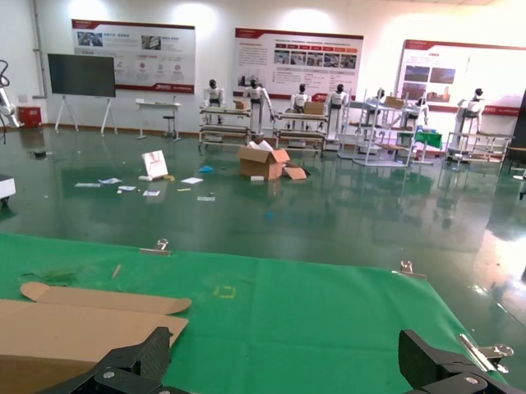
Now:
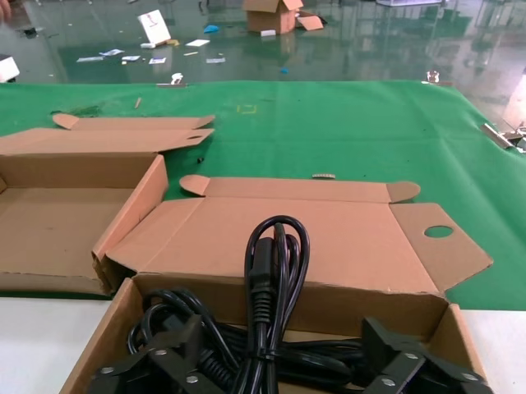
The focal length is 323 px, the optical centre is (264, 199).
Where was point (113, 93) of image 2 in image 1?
[94, 255]
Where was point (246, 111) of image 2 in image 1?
[225, 294]
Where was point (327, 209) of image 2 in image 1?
out of view
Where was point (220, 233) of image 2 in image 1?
out of view
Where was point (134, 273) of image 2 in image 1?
out of view
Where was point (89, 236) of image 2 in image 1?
out of view
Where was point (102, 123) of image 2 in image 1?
[72, 296]
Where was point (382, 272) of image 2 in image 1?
out of view
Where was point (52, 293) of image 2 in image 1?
out of view
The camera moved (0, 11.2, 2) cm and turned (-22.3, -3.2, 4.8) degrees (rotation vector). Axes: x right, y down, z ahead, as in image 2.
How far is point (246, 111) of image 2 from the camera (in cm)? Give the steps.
Same point in image 1: (225, 294)
Lens distortion: small
With the camera's turn undone = (225, 294) rotated by (22.3, 3.2, -4.8) degrees = (247, 168)
Disparity in y = 168 - 111 = 57 px
Pixels from centre = 168 - 199 = -31 px
Depth = (focal length * move down - pixels from centre * move ahead) / disparity = (323 * 11.2 - (-31) * 2) / 57 = (3617.6 - (-62)) / 57 = 3679.6 / 57 = 64.6 cm
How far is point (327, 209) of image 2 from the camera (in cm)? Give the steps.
Same point in image 1: out of view, so can't triangulate
Estimated depth ~ 37.5 cm
